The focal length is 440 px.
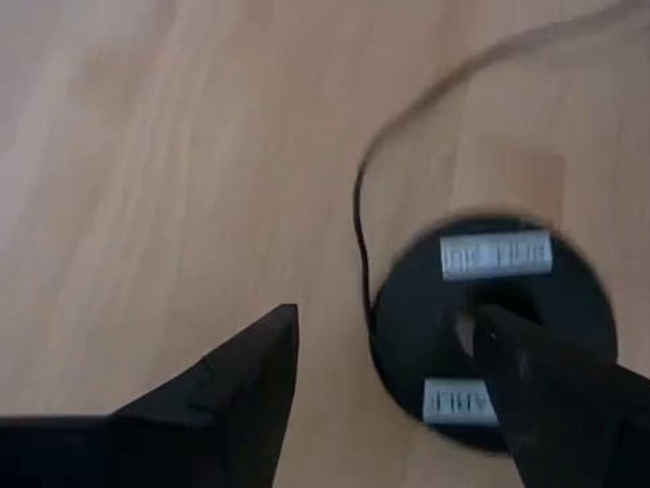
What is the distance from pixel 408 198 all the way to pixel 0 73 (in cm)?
17.7

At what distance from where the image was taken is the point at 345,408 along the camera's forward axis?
0.147 meters

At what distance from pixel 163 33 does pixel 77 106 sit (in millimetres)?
48

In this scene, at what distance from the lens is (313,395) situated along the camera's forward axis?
149 millimetres

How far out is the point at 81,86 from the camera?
0.615 feet

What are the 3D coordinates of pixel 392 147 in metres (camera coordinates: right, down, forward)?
(0.027, -0.039, 0.176)

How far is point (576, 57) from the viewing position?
0.187m

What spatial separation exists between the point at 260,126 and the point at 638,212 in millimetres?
154

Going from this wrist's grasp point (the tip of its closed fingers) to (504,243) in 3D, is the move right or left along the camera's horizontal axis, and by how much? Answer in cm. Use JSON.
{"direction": "right", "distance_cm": 3.5}

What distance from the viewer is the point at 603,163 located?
6.77 inches

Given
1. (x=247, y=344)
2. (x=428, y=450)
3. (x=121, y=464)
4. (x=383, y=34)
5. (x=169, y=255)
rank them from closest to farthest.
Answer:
(x=121, y=464) → (x=247, y=344) → (x=428, y=450) → (x=169, y=255) → (x=383, y=34)

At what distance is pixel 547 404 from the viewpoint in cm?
7.2

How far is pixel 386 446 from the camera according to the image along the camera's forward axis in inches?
5.64

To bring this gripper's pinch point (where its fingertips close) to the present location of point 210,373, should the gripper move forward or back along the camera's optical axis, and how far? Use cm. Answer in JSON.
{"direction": "back", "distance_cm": 3.9}

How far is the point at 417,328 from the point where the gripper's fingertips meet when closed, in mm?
15

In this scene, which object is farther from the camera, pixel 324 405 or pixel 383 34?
pixel 383 34

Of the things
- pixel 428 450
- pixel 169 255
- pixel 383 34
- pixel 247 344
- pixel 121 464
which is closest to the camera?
pixel 121 464

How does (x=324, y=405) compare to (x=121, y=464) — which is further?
(x=324, y=405)

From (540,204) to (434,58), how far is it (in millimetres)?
77

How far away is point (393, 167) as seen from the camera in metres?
0.173

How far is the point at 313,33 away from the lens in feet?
0.634

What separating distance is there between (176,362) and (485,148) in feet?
0.467

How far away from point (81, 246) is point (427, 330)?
129 millimetres

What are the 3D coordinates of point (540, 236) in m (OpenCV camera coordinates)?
(0.062, -0.002, 0.121)

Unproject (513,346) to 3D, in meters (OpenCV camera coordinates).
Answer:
(0.037, 0.020, 0.083)

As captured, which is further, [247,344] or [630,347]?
[630,347]

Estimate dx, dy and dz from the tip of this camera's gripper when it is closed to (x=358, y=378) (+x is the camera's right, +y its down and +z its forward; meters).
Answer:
(-0.005, 0.026, 0.041)
